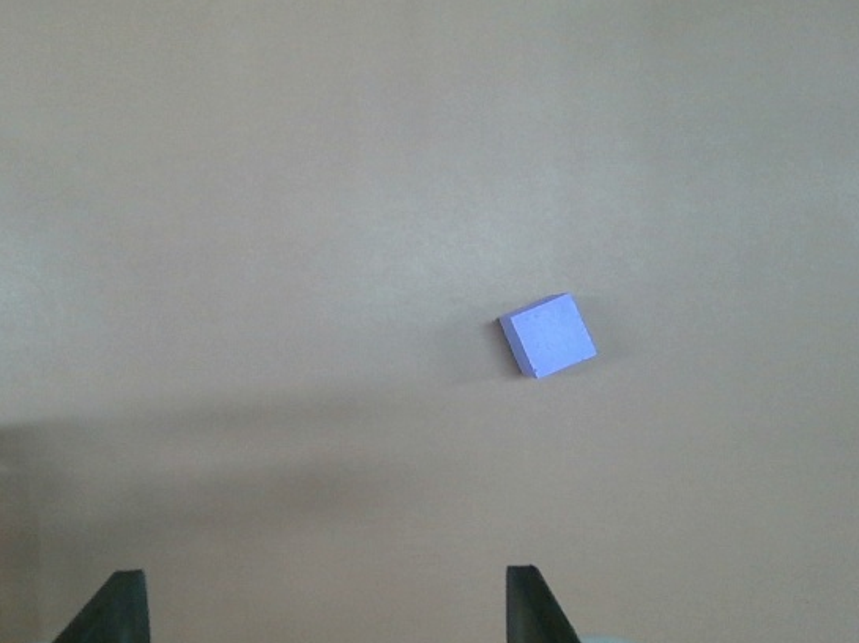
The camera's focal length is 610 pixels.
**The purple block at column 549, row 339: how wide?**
About 6.7 cm, judging by the image.

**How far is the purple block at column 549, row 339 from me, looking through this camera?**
I'd say 54.6 cm.

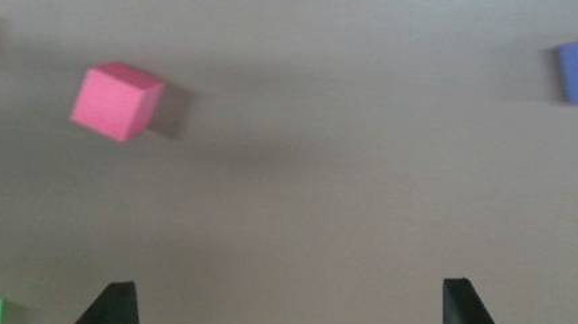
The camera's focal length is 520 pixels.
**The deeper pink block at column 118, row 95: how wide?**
About 7.5 cm, judging by the image.

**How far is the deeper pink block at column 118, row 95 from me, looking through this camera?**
I'd say 52.2 cm.

